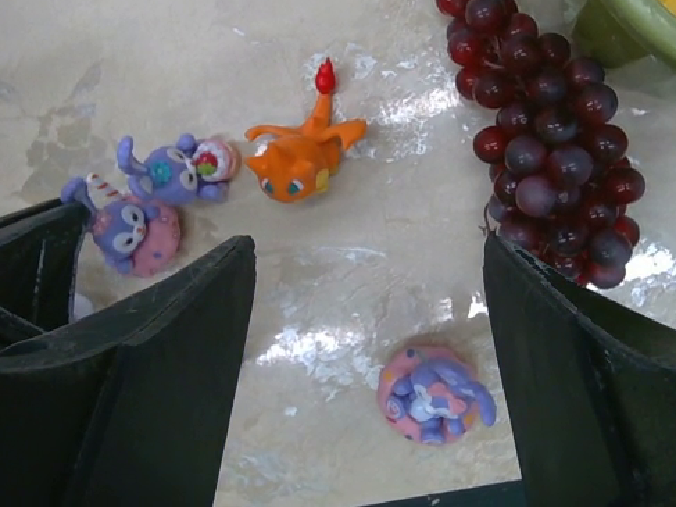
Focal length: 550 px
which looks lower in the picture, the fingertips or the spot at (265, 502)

The spot at (265, 502)

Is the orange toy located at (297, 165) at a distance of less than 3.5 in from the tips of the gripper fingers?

No

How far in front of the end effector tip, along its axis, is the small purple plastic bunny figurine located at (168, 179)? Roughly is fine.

~0.12 m

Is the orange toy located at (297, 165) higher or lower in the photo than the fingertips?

Higher

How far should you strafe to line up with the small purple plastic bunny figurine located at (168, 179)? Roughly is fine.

Left: 0.12 m

